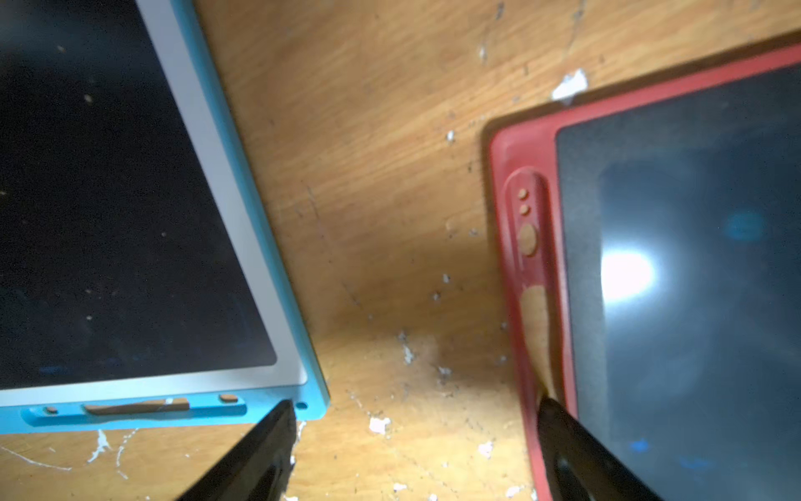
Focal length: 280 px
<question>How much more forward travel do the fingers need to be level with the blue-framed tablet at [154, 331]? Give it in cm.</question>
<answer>1.4 cm</answer>
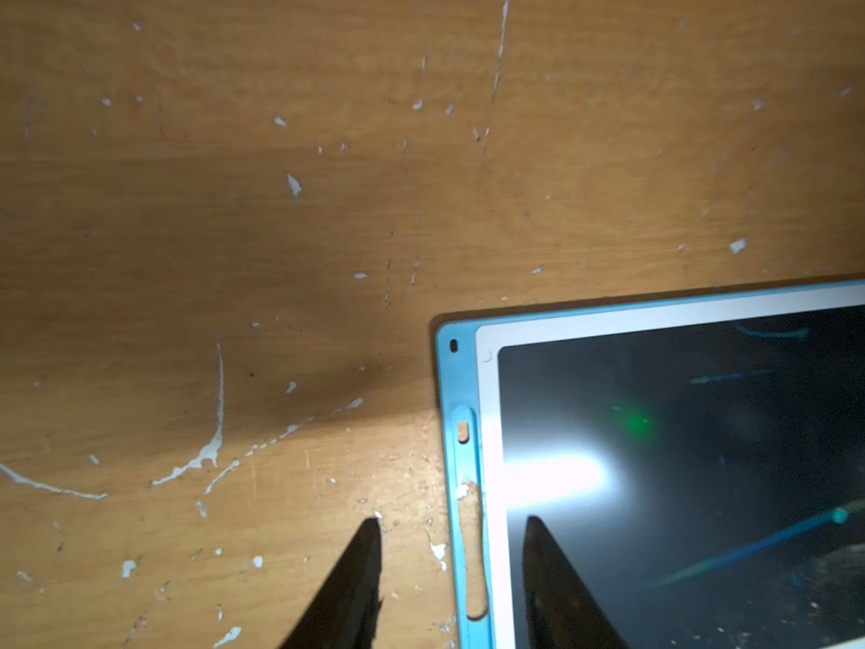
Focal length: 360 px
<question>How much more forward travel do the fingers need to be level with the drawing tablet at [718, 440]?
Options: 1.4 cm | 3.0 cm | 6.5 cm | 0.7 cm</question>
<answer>6.5 cm</answer>
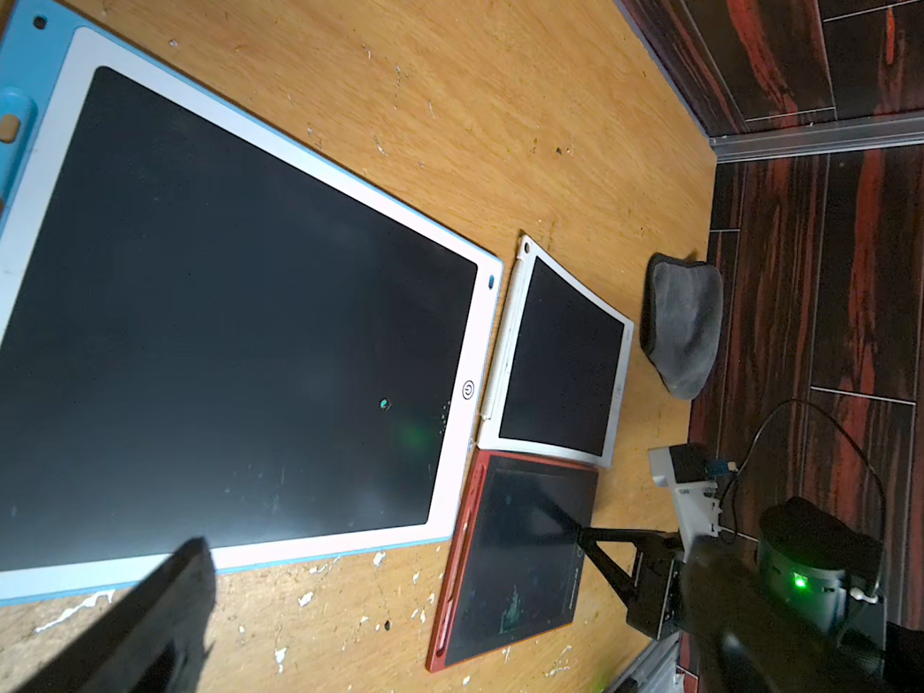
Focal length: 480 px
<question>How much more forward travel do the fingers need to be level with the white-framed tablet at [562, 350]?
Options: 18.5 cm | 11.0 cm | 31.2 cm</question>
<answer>31.2 cm</answer>
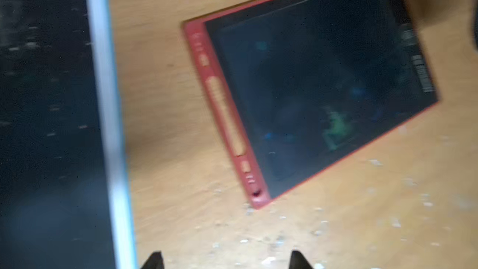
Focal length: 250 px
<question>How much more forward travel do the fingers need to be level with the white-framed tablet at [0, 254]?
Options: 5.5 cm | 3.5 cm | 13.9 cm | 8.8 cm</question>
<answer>3.5 cm</answer>
